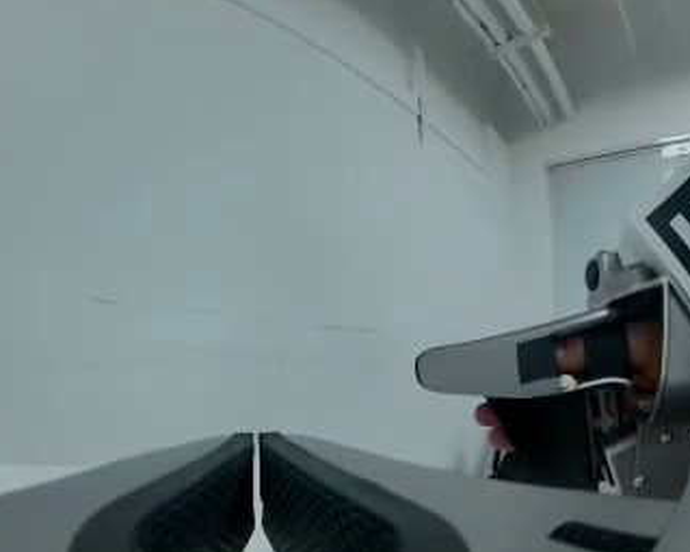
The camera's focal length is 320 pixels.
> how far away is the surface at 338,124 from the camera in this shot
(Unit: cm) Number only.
118.7
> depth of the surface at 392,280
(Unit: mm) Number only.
1348
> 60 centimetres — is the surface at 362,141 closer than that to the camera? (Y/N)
N.
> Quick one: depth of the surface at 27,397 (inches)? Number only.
18.8
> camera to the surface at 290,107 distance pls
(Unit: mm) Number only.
1034
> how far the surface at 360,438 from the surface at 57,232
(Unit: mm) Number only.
1199
